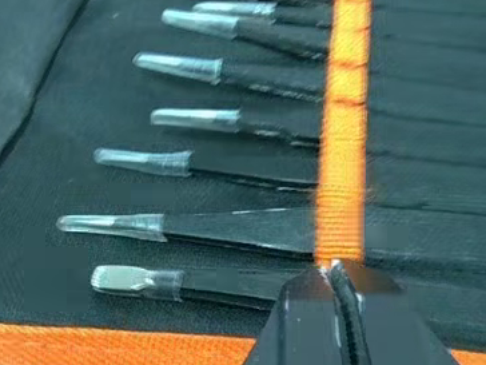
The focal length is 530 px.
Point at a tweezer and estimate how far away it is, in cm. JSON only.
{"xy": [299, 40], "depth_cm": 14.9}
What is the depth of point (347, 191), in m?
0.122
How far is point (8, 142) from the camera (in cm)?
13.3
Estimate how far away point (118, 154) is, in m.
0.129
